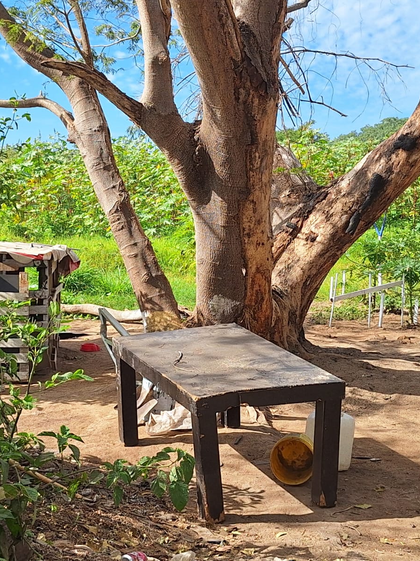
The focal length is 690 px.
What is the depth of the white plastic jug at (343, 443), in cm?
410.2
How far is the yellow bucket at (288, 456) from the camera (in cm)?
397.3
